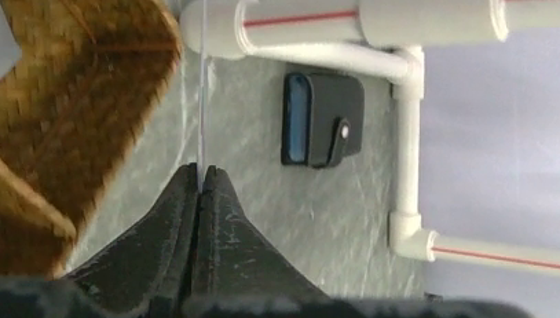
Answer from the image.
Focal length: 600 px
- Which is closer to where the photo was taken from, the spot at 80,170 or the spot at 518,229?
- The spot at 80,170 is the nearer one.
- Camera distance of the spot at 365,274? I need it in inches.
- The depth is 25.0 inches.
- Estimate how far the spot at 80,170 lies from the spot at 365,274 in the physical scene. I need it in inches.
- roughly 17.2 inches
